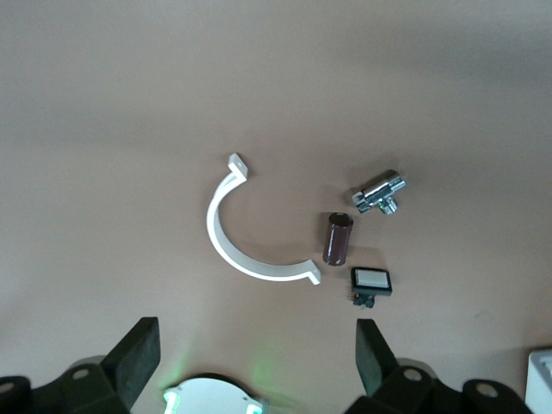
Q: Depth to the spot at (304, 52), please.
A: Approx. 31.5 cm
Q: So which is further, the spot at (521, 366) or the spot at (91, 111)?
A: The spot at (521, 366)
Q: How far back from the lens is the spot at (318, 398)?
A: Approx. 62.3 cm
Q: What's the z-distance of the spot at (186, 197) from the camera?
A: Approx. 41.2 cm
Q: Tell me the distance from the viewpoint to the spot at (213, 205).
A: Approx. 39.6 cm
